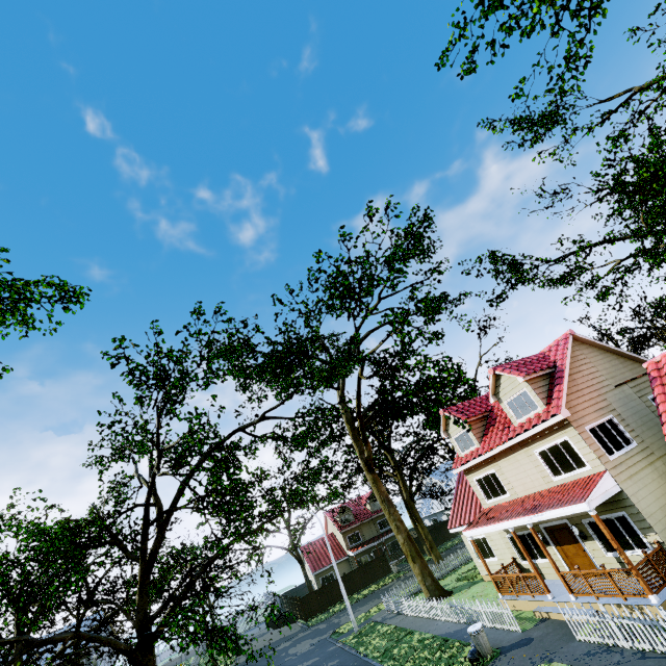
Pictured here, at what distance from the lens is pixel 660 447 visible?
1404 cm

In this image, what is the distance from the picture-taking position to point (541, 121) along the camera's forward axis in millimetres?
23172

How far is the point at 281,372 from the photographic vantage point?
27.6 metres

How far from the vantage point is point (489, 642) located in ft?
45.5

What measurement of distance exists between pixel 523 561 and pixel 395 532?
367 inches

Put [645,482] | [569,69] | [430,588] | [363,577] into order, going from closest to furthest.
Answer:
[569,69], [645,482], [430,588], [363,577]

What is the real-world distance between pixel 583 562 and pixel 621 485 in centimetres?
451

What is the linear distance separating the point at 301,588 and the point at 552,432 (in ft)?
186

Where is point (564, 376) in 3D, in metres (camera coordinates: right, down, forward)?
(10.32, 1.93, 14.84)

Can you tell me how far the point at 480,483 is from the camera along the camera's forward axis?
745 inches

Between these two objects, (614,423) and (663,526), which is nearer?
(663,526)

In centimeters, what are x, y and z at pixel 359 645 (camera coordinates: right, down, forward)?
(167, 1966, 2094)

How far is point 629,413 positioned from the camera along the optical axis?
14.8m

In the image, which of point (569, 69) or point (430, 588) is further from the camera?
point (430, 588)

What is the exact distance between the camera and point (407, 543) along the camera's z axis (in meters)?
23.6

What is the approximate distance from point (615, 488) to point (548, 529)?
4593mm

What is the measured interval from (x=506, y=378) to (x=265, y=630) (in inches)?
1903

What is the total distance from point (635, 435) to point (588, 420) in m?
2.19

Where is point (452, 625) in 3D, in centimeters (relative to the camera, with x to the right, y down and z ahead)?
(617, 1516, 1723)

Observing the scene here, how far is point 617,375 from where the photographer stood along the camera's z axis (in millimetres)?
16219

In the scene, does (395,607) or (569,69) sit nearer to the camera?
(569,69)

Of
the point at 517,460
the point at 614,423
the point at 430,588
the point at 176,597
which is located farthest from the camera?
the point at 430,588

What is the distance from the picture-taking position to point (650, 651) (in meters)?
9.34
